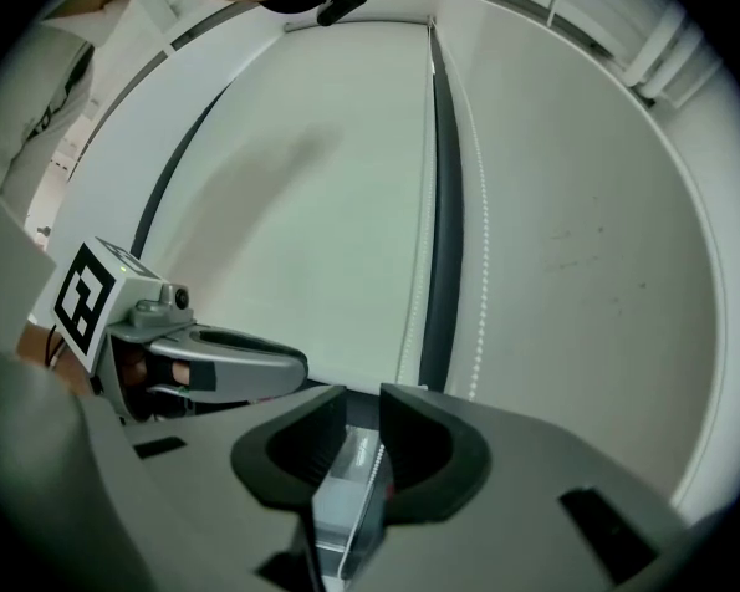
camera range to the spot at [438, 234] (mm) ... 246
d(the spot at [321, 326], the spot at [307, 234]) (mm) ... 146
Euclidean distance the spot at [193, 295] to the spot at [225, 274] (mm) ... 103
the spot at [378, 319] depth (mm) ... 243
camera depth of the spot at [207, 386] (mm) ... 83
the spot at [225, 274] distance from lens (mm) ... 289
depth reading for the spot at [307, 234] (mm) ... 278
lens-to-spot at [193, 295] distance (mm) ... 294
